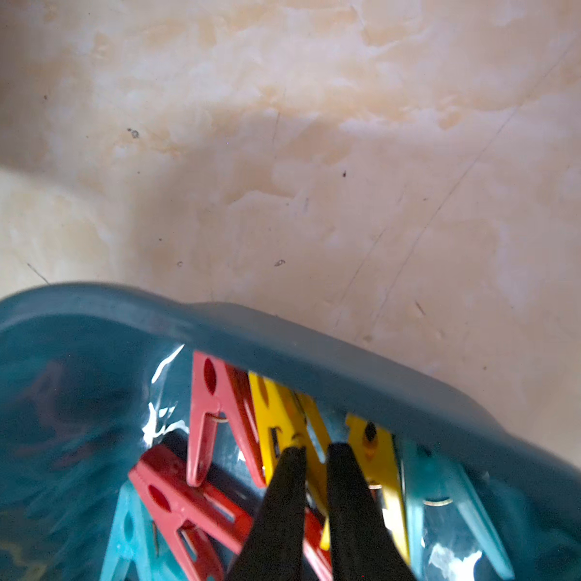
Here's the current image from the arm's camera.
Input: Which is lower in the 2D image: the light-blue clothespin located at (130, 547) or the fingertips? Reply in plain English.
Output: In the 2D image, the light-blue clothespin located at (130, 547) appears lower than the fingertips.
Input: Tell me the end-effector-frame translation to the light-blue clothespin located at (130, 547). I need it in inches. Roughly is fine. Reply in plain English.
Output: That's 3 inches to the left, 2 inches down and 0 inches forward.
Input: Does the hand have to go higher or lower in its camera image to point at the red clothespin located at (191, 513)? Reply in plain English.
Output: Should be down.
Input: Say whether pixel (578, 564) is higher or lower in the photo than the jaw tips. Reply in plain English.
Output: In the photo, pixel (578, 564) appears lower than the jaw tips.
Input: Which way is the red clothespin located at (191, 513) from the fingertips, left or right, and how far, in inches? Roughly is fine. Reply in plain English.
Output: From here, 2 inches to the left.
